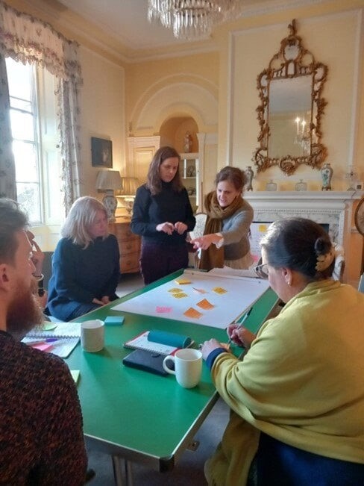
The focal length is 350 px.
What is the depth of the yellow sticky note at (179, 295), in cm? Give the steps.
Opposite edges: (172, 296), (186, 294)
Real size ≈ 7.1 cm
Size in the image = √((186 − 172)² + (296 − 294)²) = 14 px
Distance from the camera = focal length × real size / size in the image = 350 × 7.1 / 14 = 177.5 cm
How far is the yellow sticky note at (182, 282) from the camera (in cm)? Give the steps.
Opposite edges: (175, 282), (190, 281)
Real size ≈ 8.8 cm
Size in the image = √((190 − 175)² + (282 − 281)²) = 15 px
Distance from the camera = focal length × real size / size in the image = 350 × 8.8 / 15 = 205.3 cm
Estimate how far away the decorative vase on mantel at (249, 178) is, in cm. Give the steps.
Opposite edges: (249, 166), (249, 191)
Real size ≈ 32.1 cm
Size in the image = 191 − 166 = 25 px
Distance from the camera = focal length × real size / size in the image = 350 × 32.1 / 25 = 449.4 cm
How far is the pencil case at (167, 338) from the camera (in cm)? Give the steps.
Opposite edges: (147, 335), (191, 344)
Real size ≈ 15.4 cm
Size in the image = √((191 − 147)² + (344 − 335)²) = 45 px
Distance from the camera = focal length × real size / size in the image = 350 × 15.4 / 45 = 119.8 cm
